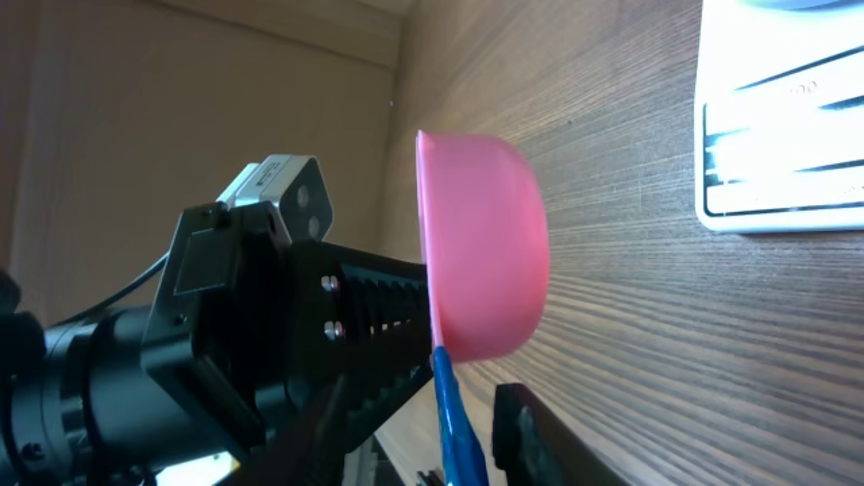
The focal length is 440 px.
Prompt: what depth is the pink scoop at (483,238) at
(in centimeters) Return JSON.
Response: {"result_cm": 10.6}

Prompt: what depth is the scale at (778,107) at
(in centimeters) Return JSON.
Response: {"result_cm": 17.4}

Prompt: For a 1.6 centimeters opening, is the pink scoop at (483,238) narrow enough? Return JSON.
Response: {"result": false}

